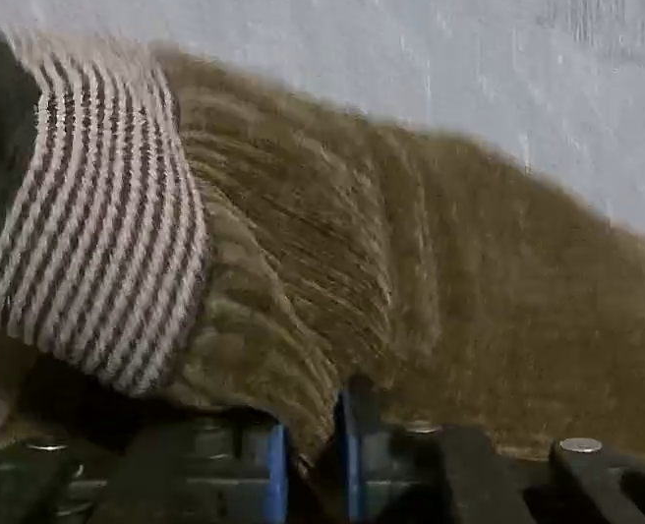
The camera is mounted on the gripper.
far object the spot at (499, 7) vs the spot at (449, 120): The spot at (499, 7)
viewer distance to the spot at (422, 12): 32.2 cm
estimated depth of the spot at (559, 69): 35.3 cm
the spot at (414, 12) distance from the spot at (422, 22): 0.6 cm
the spot at (372, 487)/the spot at (422, 22) closer to camera: The spot at (372, 487)
sensor-to-spot at (414, 12) distance: 31.9 cm
